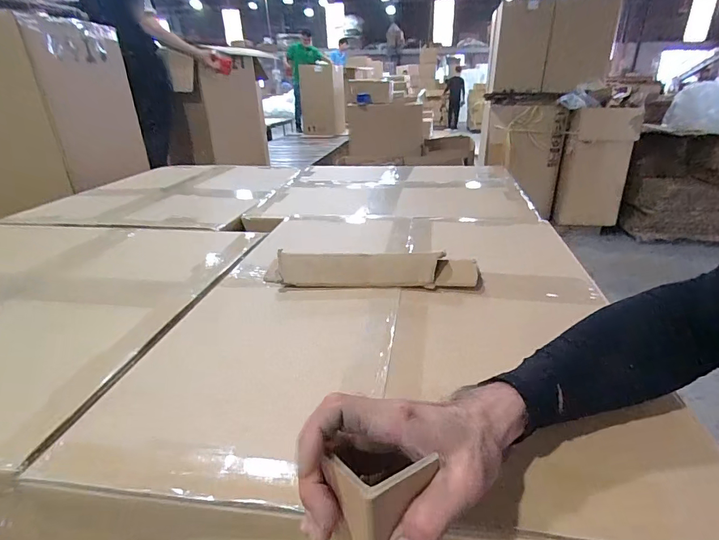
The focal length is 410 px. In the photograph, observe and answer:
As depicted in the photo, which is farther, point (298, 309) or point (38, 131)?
point (38, 131)

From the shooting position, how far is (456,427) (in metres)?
0.250

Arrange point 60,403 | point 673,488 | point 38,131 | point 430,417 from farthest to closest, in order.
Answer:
point 38,131
point 60,403
point 673,488
point 430,417

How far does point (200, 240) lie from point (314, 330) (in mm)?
445

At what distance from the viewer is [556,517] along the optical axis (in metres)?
0.264

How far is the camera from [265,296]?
565mm

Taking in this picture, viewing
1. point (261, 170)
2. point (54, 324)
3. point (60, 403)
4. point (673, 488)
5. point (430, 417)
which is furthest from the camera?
point (261, 170)

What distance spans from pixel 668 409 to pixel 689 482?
0.259ft

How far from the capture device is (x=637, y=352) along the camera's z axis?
35.4 cm

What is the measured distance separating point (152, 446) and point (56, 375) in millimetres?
196

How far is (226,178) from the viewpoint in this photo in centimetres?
137.6

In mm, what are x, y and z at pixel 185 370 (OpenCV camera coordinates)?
(-171, 98, 409)

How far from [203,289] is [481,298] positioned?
386mm

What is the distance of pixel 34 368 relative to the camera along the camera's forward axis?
0.452 meters

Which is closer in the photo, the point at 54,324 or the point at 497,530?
the point at 497,530

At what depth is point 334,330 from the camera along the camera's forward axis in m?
0.474

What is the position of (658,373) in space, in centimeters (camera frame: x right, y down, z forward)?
(26.1, 9.0, 34.6)

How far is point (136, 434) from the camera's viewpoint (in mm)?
346

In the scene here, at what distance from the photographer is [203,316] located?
497 millimetres

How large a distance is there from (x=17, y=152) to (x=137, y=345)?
1817mm

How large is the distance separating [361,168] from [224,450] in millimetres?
1117

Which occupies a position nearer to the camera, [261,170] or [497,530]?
[497,530]

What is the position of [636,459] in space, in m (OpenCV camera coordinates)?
(0.213, 0.145, 0.305)
